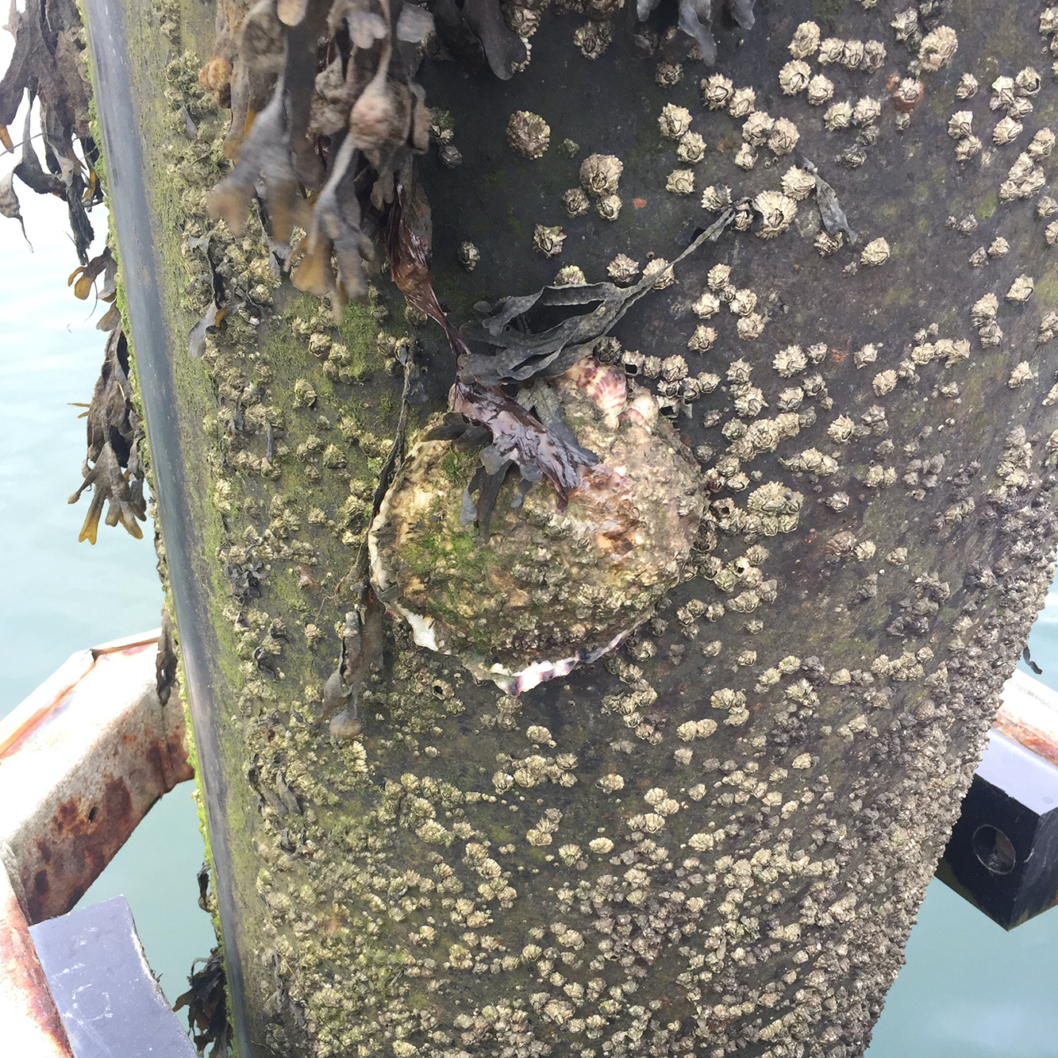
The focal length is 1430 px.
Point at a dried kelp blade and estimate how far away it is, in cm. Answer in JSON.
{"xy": [567, 332], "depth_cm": 49.4}
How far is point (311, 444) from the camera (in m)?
0.571
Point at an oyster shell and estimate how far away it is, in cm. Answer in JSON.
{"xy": [543, 543], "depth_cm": 49.8}
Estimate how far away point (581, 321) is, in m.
0.495
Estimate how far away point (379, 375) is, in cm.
54.4
